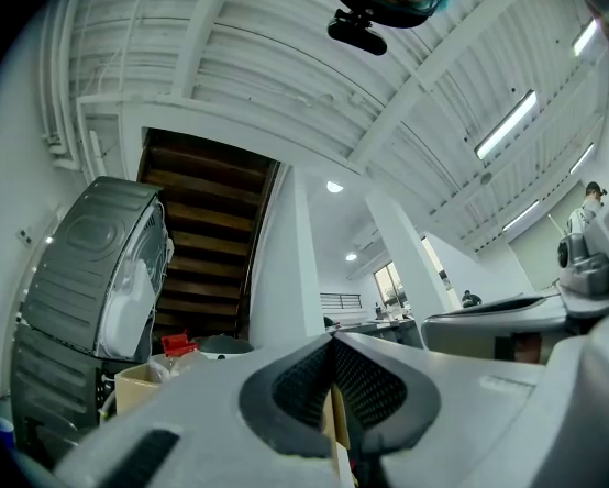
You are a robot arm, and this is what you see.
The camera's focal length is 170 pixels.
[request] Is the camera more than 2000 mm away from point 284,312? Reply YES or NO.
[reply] NO
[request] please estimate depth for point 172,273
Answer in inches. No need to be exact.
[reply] Somewhere near 62 in.
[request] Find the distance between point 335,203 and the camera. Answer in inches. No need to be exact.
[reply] Around 173 in.
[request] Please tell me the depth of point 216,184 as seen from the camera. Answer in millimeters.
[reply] Maybe 1471 mm.
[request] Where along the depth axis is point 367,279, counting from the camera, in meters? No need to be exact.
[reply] Roughly 7.15 m.
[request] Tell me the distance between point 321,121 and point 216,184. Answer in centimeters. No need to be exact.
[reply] Around 111 cm, point to point.
